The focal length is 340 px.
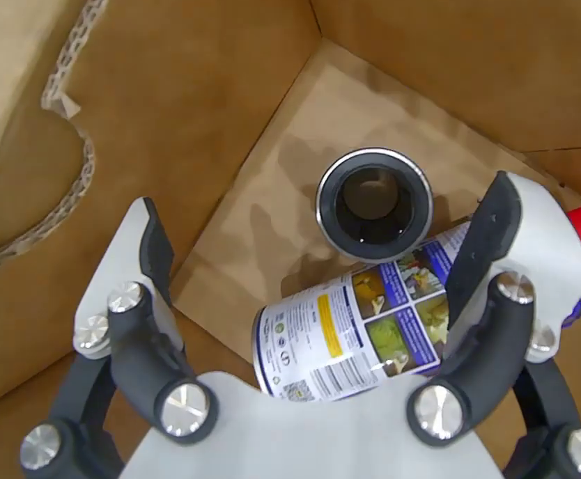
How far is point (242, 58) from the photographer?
13.5cm

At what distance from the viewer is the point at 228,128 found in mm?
168

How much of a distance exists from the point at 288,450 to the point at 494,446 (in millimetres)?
239

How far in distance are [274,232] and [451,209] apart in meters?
0.115

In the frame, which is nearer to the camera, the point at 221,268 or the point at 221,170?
the point at 221,170

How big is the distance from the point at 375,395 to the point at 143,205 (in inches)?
3.64

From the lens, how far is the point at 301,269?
231 mm

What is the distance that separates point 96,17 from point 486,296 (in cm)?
11.1

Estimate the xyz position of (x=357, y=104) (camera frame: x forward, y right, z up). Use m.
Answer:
(0.196, 0.040, 0.084)

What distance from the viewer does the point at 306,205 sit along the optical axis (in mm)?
219

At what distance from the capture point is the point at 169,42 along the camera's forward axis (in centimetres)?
9.6

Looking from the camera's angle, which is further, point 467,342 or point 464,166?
point 464,166

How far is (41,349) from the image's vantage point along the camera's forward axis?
0.156m

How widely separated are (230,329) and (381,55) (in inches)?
8.06

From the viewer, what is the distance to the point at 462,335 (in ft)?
0.249

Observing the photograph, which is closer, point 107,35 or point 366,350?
point 107,35

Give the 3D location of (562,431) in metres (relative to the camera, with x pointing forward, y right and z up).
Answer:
(0.064, 0.054, -0.039)

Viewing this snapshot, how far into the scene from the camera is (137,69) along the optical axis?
9.4 cm

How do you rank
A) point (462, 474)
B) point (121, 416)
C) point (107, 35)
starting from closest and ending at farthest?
point (462, 474), point (107, 35), point (121, 416)

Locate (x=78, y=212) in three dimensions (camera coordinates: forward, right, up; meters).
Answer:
(0.116, -0.070, 0.009)

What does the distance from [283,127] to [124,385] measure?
175 millimetres

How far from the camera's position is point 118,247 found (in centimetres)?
10.1

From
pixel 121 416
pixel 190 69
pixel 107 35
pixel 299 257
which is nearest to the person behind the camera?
pixel 107 35
